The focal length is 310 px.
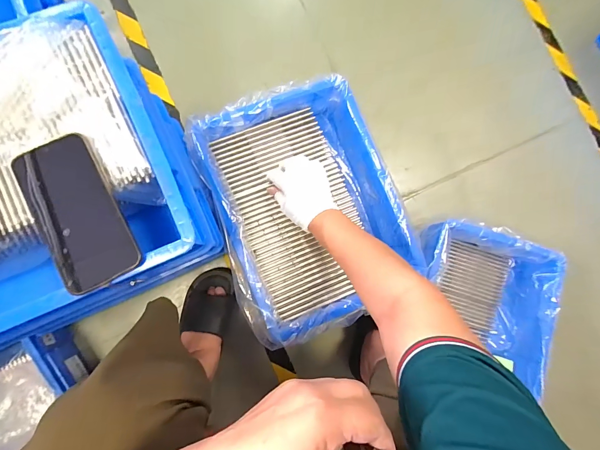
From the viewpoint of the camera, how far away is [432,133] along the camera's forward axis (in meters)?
0.87

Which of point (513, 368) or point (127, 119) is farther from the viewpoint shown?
point (513, 368)

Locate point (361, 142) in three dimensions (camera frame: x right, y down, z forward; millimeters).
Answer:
(116, -157, 591)

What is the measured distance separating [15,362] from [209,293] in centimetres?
37.4

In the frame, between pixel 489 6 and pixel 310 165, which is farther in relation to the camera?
pixel 489 6

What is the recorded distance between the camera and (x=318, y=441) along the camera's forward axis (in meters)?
0.19

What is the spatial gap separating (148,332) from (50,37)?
1.133ft

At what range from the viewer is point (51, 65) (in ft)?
1.12

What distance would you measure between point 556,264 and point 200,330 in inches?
31.29

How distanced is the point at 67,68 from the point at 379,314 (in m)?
0.45

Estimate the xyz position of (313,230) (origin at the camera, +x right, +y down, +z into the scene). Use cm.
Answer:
(2.2, 0.8, 49.8)

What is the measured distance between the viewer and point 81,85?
13.79 inches

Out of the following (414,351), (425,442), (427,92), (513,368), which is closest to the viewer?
(425,442)

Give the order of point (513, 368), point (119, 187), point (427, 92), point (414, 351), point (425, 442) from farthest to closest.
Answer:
point (427, 92)
point (513, 368)
point (119, 187)
point (414, 351)
point (425, 442)

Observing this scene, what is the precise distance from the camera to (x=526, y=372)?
70.9cm

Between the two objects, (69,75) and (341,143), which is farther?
(341,143)

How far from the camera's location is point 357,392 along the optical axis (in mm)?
230

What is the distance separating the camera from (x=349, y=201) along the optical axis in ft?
1.98

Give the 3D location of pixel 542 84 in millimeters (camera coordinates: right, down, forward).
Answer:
(654, -379, 844)

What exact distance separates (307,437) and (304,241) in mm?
402

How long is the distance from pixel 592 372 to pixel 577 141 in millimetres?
664

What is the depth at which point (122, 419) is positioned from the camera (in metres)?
0.27

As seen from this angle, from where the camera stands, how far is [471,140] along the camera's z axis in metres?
0.79
